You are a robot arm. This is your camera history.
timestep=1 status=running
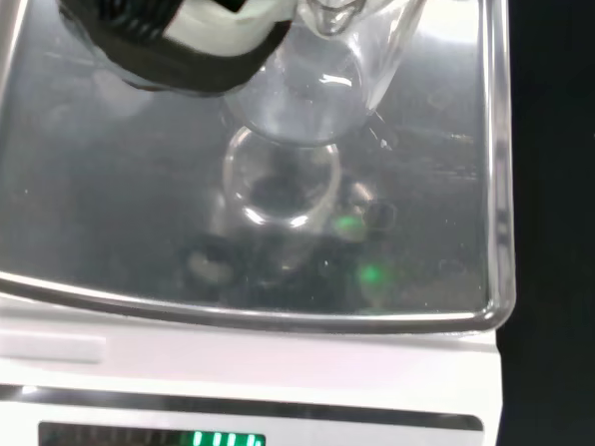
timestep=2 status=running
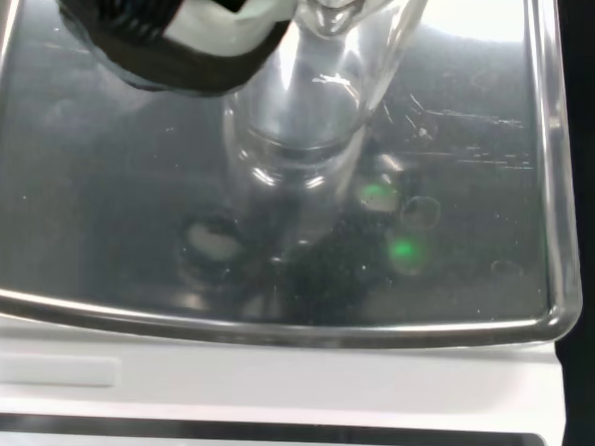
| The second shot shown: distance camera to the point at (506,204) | 19 cm |
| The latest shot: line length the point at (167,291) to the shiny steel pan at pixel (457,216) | 9 cm |
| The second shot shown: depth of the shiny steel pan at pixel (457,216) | 19 cm |
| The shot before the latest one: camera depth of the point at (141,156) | 21 cm |
